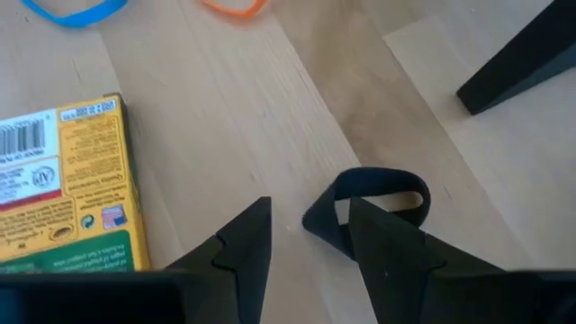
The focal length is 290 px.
**Question:** lateral delta fingertips to the box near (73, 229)
Measure in mm. No need to be exact. Digits only. Use signs: + is right.
**Answer:** -101

**Question:** In the direction the fingers point, how far is the box ahead of the jaws (mm)? No need to be exact. Digits only.
**Answer:** 9

**Question:** wrist cam says up or down from the tool axis for the box?
**Answer:** down

